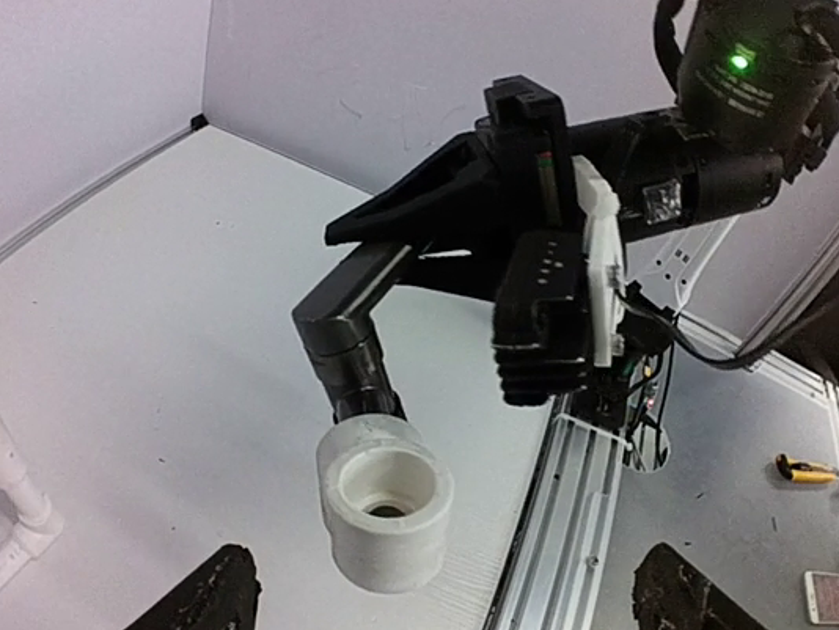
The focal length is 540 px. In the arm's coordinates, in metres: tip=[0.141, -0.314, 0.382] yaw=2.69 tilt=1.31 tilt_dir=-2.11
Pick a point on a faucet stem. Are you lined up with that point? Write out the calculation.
Faucet stem: at (348, 346)
Spot straight below the gripper: below the picture
Error right in the picture: about -0.025 m
Error up in the picture: about 0.090 m
Picture right, in the arm's axes = (cos(yaw), sin(yaw)) = (cos(2.69), sin(2.69)) = (-0.900, 0.436)
Picture up, in the arm's axes = (-sin(yaw), cos(yaw)) = (-0.436, -0.900)
Move = error right * picture right + error up * picture up = -0.025 * (-0.900, 0.436) + 0.090 * (-0.436, -0.900) = (-0.017, -0.092) m
New position = tip + move = (0.141, -0.314) + (-0.017, -0.092) = (0.124, -0.406) m
Length of the move = sqrt((-0.017)^2 + (-0.092)^2) = 0.094 m
Lined up (within 0.02 m)? 0.094 >= 0.02, so no
